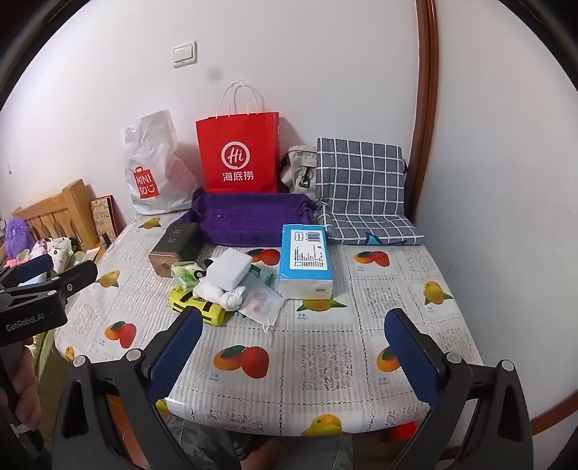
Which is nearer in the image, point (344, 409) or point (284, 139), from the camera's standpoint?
point (344, 409)

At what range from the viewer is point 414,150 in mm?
664

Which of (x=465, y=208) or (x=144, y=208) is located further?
(x=144, y=208)

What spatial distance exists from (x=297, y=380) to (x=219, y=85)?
79.8 centimetres

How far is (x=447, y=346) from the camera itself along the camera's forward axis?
0.292 metres

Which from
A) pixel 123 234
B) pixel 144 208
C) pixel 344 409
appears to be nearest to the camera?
pixel 344 409

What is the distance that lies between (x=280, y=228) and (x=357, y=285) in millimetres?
245

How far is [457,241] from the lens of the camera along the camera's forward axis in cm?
52.4

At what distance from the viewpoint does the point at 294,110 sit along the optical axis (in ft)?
2.032

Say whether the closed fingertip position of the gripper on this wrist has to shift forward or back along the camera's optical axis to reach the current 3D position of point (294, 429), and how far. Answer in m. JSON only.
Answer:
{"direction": "forward", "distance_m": 0.088}

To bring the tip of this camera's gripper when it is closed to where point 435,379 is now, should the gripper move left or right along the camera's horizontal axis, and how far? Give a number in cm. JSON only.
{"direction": "right", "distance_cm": 4.8}

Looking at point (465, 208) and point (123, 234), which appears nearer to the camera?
point (465, 208)

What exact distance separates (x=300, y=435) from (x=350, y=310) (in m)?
0.228

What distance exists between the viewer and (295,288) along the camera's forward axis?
1.222 feet

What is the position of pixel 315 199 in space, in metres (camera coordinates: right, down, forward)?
(0.065, -0.138, 0.649)

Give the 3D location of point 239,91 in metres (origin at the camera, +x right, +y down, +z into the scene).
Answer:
(-0.174, -0.493, 0.572)

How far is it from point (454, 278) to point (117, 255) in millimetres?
970

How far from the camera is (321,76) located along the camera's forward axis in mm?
547

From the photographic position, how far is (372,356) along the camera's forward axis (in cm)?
29.8

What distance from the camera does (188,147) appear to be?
0.676 m

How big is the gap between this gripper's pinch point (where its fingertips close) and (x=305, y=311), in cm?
25.3

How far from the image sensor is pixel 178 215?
2.058 feet

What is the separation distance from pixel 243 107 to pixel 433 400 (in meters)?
0.777

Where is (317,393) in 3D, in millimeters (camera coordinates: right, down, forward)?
(32, 203, 257)

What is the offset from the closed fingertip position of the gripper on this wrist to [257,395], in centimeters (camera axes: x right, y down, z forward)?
(-5.1, 16.9, 12.3)

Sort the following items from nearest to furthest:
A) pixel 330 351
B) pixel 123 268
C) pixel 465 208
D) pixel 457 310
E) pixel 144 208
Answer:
pixel 330 351
pixel 457 310
pixel 123 268
pixel 465 208
pixel 144 208

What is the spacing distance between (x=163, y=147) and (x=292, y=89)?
427 mm
